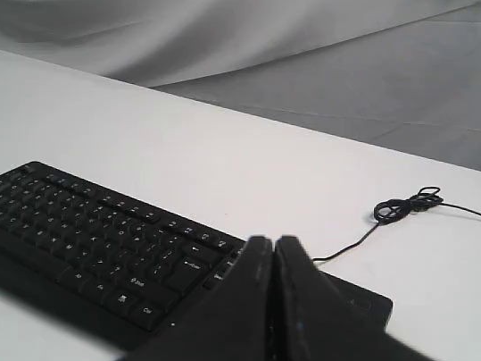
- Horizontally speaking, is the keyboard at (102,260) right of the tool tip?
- No
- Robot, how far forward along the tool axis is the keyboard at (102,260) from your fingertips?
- Something like 0.222 meters.
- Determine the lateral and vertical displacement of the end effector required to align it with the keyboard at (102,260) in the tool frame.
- It's 0.138 meters to the left and 0.130 meters down.
